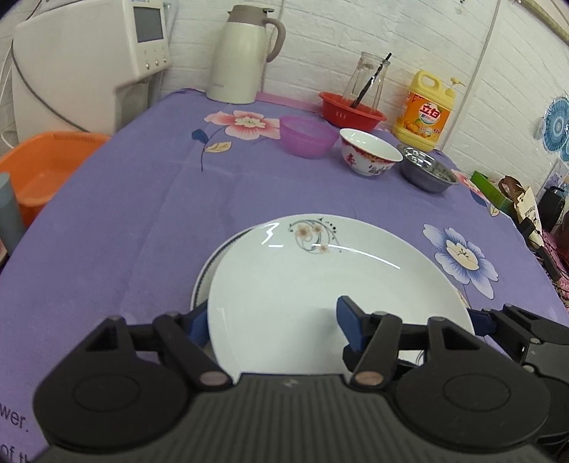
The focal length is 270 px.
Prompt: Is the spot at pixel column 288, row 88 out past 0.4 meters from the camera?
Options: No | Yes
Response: Yes

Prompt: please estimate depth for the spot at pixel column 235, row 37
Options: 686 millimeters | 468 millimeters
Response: 468 millimeters

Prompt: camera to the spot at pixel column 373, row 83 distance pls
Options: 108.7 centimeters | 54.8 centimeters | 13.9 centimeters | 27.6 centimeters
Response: 54.8 centimeters

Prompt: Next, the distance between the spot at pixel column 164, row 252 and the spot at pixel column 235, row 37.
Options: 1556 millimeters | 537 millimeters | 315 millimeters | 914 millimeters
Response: 537 millimeters

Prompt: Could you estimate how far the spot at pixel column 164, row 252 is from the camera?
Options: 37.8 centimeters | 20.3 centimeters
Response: 20.3 centimeters

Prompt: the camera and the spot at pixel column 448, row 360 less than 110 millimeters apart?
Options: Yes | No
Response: Yes

